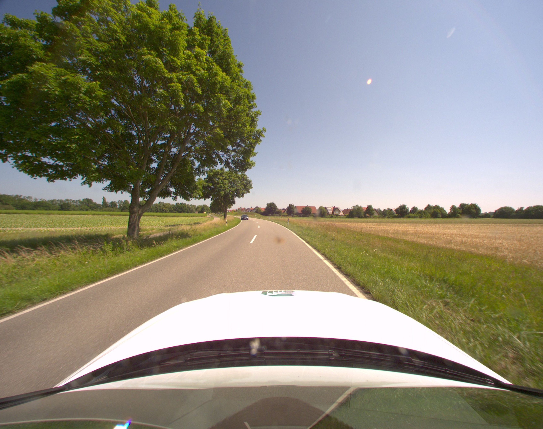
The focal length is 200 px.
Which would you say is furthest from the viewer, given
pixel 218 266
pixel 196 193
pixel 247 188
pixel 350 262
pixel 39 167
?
pixel 247 188

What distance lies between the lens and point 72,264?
20.8ft

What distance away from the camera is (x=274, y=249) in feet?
28.6

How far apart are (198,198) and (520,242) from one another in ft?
77.6

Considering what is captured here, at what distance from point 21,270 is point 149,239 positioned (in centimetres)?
522

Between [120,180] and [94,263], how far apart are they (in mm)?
6783

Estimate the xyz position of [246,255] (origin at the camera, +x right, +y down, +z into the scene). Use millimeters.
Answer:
(-1086, 1539, 7530)

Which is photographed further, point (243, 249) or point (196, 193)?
point (196, 193)

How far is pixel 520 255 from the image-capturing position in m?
8.88

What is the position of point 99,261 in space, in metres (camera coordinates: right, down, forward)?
(-5.99, 1.61, 6.94)

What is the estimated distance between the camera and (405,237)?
15.6 meters

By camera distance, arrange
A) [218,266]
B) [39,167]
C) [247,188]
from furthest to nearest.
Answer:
[247,188] → [39,167] → [218,266]

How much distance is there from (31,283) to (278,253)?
20.9ft

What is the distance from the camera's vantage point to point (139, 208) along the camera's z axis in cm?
1101

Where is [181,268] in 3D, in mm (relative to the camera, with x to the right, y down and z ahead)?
(-2700, 1552, 5822)

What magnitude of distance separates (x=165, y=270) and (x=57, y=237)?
1542cm

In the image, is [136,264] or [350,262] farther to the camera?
[136,264]

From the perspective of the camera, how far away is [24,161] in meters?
6.95

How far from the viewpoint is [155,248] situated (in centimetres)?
874

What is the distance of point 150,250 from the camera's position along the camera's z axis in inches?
309

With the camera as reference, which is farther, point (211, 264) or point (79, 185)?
point (79, 185)

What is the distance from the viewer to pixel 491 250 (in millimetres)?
10111

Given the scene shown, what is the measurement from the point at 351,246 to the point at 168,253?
7545 millimetres
